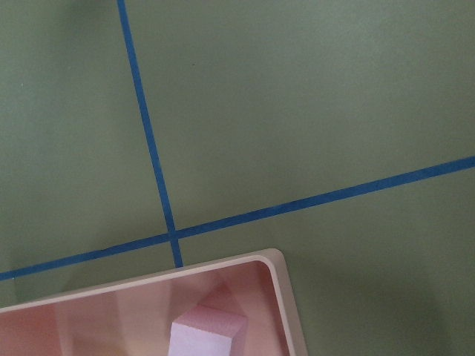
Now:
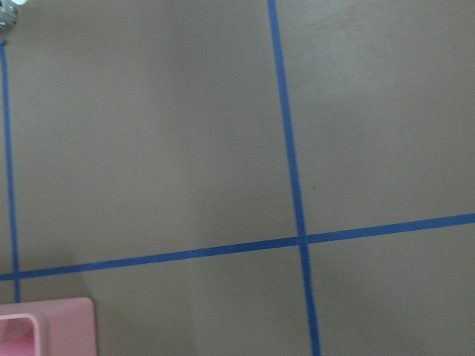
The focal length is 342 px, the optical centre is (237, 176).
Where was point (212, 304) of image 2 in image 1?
out of view
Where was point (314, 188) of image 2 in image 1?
out of view
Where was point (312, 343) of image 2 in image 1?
out of view
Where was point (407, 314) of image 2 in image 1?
out of view
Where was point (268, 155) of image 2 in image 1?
out of view
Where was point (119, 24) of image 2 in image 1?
out of view
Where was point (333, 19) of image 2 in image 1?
out of view
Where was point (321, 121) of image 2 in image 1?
out of view
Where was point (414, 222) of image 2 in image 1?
out of view
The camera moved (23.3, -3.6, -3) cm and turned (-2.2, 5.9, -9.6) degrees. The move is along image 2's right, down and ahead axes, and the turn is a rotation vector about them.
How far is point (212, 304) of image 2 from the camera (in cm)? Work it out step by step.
Same point in image 1: out of view, so can't triangulate
Estimated depth ≈ 38.9 cm
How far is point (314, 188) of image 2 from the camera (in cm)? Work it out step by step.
Same point in image 1: out of view, so can't triangulate
Estimated depth ≈ 37.9 cm
